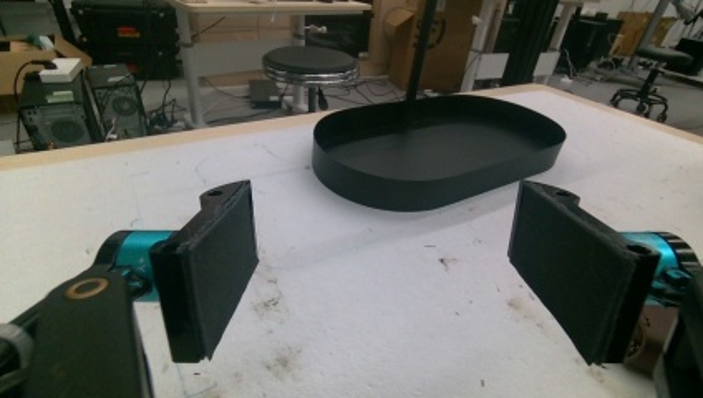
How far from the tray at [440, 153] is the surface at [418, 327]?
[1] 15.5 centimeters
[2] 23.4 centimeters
2

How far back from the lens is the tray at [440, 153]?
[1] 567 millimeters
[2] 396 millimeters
2

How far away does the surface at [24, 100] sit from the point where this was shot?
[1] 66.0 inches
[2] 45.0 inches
2

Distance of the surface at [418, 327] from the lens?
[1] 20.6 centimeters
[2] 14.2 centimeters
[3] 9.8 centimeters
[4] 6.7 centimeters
1

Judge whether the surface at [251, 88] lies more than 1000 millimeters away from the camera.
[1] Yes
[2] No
1

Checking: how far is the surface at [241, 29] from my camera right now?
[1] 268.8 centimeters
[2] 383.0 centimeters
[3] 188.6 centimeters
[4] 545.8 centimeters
3

